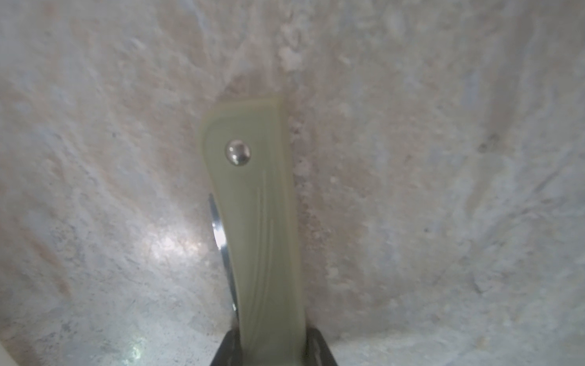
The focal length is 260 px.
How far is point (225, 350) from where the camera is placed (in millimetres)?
80

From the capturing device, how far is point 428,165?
7.4 cm

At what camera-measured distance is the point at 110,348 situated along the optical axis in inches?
3.74

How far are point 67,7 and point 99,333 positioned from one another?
9.8cm

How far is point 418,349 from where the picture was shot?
0.328 ft

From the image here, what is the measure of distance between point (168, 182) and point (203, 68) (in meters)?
0.030

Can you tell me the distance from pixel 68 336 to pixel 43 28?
98 mm

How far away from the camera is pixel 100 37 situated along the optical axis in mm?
59

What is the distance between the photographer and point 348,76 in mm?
65

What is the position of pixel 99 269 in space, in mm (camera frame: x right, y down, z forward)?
(-64, 26, 82)

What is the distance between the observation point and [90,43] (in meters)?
0.059

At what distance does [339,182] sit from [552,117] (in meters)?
0.054

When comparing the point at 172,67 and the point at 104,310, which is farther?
the point at 104,310

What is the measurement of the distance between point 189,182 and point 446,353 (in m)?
0.108

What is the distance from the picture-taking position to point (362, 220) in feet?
0.259

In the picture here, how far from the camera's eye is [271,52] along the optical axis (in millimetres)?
62

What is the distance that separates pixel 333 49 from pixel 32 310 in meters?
0.127

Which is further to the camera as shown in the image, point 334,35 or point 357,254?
point 357,254

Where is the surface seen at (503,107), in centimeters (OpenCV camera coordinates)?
(5.2, -1.7, 6.9)

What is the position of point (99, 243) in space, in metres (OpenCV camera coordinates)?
(-0.061, 0.018, 0.078)
